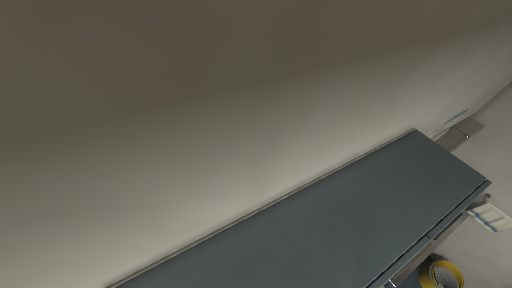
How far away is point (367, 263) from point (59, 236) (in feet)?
2.118

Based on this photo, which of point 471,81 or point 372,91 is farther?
point 471,81

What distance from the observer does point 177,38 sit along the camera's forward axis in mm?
180

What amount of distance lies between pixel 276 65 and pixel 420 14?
0.943 ft

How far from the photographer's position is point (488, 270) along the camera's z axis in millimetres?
2028

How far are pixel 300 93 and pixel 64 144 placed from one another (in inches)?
11.75

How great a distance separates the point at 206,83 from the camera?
226 millimetres

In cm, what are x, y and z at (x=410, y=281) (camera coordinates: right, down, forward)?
(177.9, 158.3, 232.5)

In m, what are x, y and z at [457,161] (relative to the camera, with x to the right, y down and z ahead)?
(0.797, 0.069, 0.798)

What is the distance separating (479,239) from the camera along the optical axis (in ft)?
6.589

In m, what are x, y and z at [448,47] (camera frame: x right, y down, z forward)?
(0.469, -0.235, 0.492)

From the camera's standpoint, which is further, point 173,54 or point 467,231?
point 467,231

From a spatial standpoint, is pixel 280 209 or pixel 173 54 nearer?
pixel 173 54

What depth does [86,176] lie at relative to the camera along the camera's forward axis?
0.232 m

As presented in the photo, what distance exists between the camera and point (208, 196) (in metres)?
0.408

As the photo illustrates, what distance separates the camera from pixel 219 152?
326mm

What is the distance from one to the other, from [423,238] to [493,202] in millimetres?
2084

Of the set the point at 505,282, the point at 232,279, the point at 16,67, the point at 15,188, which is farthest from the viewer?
the point at 505,282

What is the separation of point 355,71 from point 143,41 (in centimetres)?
33.5

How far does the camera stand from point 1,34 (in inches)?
5.03

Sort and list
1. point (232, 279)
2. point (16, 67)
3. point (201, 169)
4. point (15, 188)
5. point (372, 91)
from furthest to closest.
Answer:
point (232, 279)
point (372, 91)
point (201, 169)
point (15, 188)
point (16, 67)

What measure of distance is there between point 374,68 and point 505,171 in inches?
90.75

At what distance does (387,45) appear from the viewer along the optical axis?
1.161 feet
